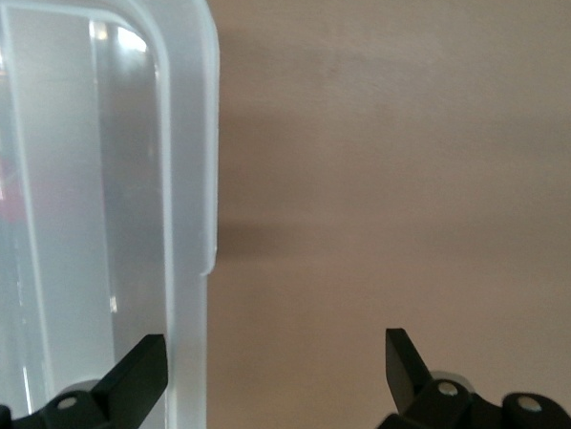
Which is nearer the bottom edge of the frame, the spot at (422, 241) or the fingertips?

The fingertips.

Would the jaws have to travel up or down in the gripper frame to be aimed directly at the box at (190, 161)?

Up.

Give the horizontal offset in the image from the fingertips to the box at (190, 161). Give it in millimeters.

38 mm to the left.

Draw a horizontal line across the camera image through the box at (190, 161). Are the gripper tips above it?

No.

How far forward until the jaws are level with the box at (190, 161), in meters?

0.009 m.

